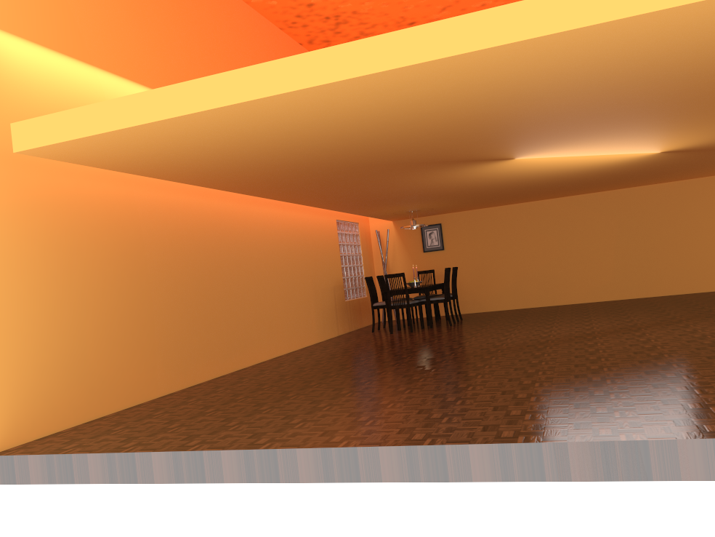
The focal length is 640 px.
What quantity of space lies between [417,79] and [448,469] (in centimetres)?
184

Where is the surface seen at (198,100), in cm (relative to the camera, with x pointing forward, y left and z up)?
(326, 81, 85)

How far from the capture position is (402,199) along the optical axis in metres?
8.13

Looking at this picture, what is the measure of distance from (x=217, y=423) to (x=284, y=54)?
19.7 ft

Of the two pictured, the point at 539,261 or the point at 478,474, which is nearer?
the point at 478,474

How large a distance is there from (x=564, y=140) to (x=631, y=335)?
193 centimetres

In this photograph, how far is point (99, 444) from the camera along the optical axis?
12.2 ft

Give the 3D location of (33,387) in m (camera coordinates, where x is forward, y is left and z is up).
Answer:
(4.12, 2.07, -0.76)

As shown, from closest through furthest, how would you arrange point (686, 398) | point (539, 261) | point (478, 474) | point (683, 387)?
point (478, 474) → point (686, 398) → point (683, 387) → point (539, 261)

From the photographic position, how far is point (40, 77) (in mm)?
4470

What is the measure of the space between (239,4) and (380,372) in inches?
187

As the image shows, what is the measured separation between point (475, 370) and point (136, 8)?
4203mm

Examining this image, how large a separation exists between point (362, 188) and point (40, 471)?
4108 mm

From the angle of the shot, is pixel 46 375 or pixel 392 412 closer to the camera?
pixel 392 412

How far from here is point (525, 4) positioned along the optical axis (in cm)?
274

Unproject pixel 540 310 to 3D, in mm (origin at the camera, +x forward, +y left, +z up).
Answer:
(9787, -2785, -634)

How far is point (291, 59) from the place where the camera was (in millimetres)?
3096

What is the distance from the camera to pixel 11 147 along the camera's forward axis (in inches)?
164

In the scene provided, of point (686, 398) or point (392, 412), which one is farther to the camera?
point (392, 412)

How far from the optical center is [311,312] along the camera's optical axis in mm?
8482

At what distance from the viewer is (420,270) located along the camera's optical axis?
11.1 metres

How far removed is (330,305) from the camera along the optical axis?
30.1ft

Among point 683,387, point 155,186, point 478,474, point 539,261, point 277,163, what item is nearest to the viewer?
point 478,474
